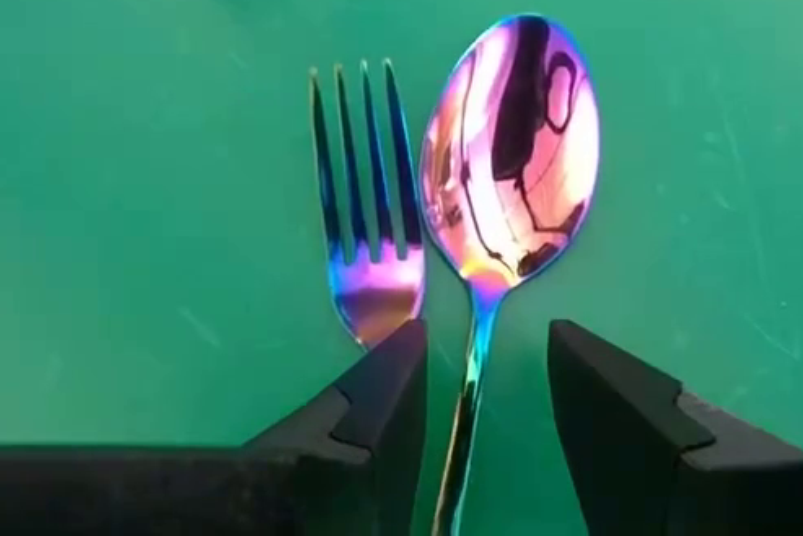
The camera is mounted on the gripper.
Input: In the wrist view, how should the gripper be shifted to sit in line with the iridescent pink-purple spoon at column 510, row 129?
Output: right: 5 mm and up: 38 mm
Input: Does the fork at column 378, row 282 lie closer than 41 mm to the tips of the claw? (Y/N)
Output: Y
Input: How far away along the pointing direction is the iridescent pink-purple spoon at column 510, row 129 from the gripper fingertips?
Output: 25 mm
